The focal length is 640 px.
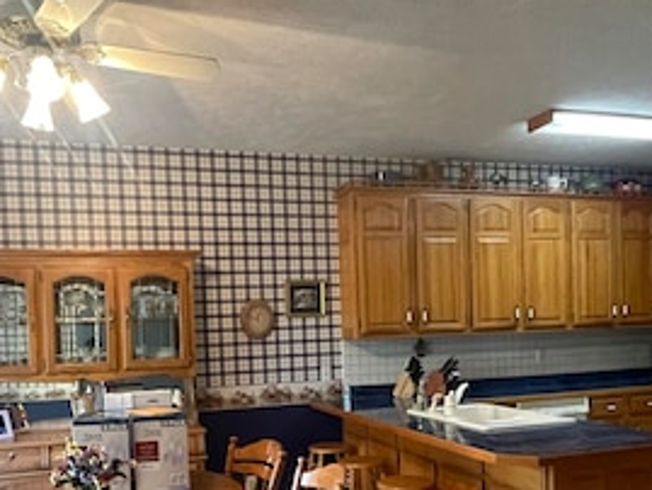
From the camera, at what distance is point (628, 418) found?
4901mm

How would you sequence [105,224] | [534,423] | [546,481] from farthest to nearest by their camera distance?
[105,224]
[534,423]
[546,481]

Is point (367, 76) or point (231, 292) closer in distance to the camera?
point (367, 76)

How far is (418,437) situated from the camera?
3.21 meters

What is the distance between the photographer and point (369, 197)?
4.70 metres

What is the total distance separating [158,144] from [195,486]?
2.62 meters

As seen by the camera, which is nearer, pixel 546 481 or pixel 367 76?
pixel 546 481

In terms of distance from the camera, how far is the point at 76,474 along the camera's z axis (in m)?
2.03

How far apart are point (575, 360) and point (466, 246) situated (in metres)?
1.61

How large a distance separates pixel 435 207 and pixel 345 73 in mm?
1731

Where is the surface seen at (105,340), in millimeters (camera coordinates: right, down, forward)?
(-1399, 624, 3952)

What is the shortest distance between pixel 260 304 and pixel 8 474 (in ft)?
6.54

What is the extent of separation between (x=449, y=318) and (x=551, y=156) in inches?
60.7

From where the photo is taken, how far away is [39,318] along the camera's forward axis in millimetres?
3824

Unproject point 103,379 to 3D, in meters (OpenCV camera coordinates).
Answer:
(-1.42, 0.87, 3.93)

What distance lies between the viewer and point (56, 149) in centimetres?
434

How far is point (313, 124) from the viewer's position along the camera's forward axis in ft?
13.8

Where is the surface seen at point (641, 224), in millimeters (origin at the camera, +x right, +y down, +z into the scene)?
(2556, -110, 5474)

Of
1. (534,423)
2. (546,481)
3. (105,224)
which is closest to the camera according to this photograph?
(546,481)

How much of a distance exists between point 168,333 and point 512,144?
9.07 ft

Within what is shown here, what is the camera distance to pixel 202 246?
15.0ft

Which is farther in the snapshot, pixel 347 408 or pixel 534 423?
pixel 347 408

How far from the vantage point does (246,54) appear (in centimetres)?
309
